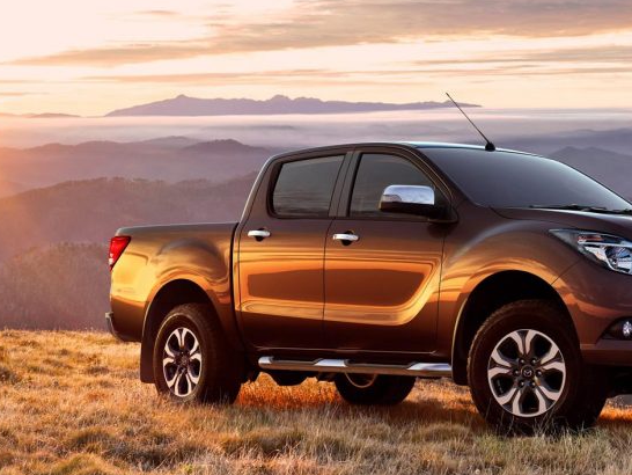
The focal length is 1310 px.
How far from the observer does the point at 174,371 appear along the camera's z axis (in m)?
11.1

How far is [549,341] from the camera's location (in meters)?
8.49

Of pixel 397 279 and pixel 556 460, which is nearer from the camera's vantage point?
pixel 556 460

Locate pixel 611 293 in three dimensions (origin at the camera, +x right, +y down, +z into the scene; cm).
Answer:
(186, 35, 822)

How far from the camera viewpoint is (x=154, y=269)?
447 inches

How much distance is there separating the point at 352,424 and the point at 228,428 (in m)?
0.91

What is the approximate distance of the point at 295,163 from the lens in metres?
10.6

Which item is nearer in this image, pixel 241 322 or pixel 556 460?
pixel 556 460

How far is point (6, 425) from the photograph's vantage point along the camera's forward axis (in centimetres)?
945

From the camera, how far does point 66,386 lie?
42.9ft

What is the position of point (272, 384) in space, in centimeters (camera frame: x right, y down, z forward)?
(-41, 140, 1264)

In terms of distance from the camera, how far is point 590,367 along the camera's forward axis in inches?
330

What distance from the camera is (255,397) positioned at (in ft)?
37.9

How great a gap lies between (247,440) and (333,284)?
5.23 ft

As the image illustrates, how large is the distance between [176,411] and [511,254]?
10.1 ft

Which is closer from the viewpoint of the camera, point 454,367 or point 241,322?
point 454,367

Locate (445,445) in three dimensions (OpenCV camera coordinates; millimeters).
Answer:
(816, 1312, 8328)

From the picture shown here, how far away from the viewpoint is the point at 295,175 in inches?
415

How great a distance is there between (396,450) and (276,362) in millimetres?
2152

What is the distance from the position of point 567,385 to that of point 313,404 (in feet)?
11.0

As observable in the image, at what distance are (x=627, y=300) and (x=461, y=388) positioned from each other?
5.72 m
